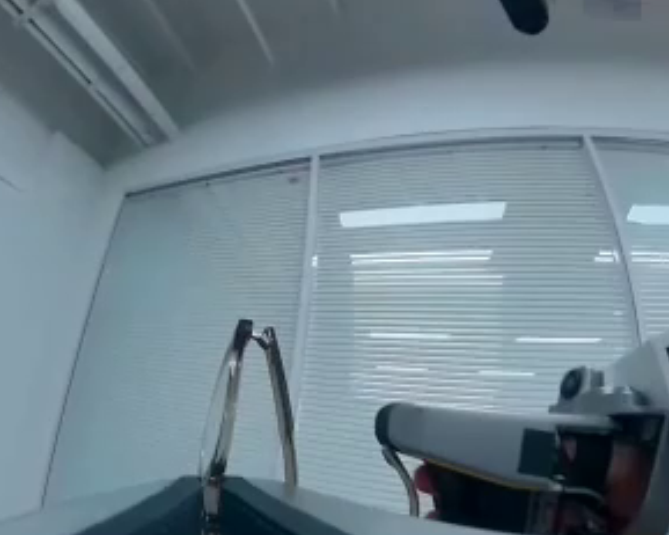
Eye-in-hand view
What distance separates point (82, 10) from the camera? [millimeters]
~1103 mm
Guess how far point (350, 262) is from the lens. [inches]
~52.1 in
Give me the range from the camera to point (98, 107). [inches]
~74.8 in
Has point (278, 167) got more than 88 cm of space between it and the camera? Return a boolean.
true
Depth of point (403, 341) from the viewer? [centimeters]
~116.5 cm
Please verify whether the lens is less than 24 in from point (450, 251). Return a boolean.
false
